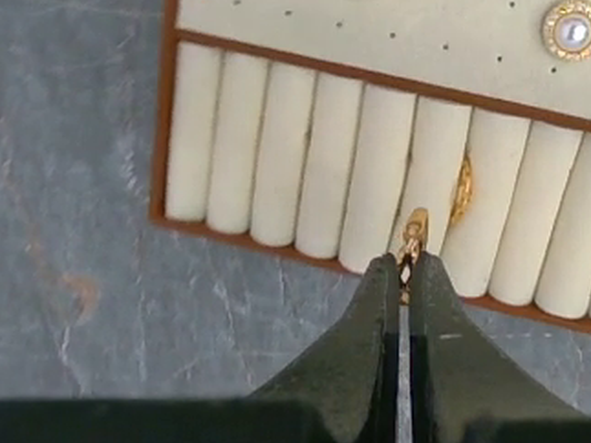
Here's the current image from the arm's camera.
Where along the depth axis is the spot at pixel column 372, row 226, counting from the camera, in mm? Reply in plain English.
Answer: In camera coordinates, the spot at pixel column 372, row 226 has a depth of 211 mm.
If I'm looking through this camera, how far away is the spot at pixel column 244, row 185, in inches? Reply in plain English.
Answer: The camera is separated from the spot at pixel column 244, row 185 by 8.7 in.
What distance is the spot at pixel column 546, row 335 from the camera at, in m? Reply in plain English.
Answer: The spot at pixel column 546, row 335 has a depth from the camera of 0.233 m.
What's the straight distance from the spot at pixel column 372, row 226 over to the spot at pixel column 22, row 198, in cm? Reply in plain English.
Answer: Between the spot at pixel column 372, row 226 and the spot at pixel column 22, row 198, the distance is 13.3 cm.
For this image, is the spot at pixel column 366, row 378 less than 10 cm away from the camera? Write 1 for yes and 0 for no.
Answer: 1
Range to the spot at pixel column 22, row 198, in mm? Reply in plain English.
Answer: The depth of the spot at pixel column 22, row 198 is 273 mm.
